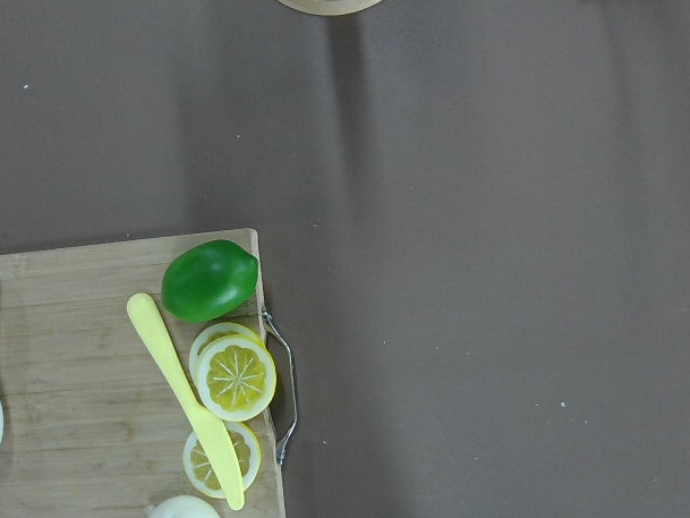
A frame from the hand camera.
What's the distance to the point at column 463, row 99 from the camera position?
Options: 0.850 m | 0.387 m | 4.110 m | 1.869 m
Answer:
0.387 m
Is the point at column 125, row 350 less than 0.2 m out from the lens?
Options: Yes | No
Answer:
No
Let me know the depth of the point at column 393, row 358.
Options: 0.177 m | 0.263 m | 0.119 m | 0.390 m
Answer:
0.390 m
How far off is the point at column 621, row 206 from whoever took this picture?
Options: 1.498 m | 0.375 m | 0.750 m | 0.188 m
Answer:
0.375 m
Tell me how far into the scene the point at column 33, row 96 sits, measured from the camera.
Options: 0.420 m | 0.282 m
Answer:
0.420 m
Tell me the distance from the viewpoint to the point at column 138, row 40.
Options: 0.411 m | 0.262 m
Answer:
0.411 m
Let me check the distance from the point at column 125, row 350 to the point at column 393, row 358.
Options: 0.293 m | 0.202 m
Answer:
0.202 m
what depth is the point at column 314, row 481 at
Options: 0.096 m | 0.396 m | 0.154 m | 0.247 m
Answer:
0.396 m
